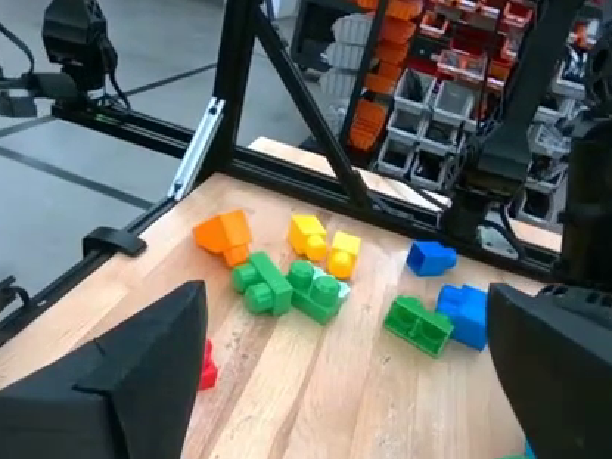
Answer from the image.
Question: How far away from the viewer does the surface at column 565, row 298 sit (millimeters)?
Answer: Looks like 331 millimeters.

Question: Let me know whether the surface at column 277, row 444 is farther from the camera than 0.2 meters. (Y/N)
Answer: Y

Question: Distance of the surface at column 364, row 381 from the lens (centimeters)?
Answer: I'd say 42.3 centimeters.

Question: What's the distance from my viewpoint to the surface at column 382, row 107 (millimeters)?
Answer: Its depth is about 2596 millimeters.

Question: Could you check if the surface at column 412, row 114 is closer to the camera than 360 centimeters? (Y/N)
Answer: Y

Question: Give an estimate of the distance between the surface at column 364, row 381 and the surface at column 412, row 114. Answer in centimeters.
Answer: roughly 225.9 centimeters

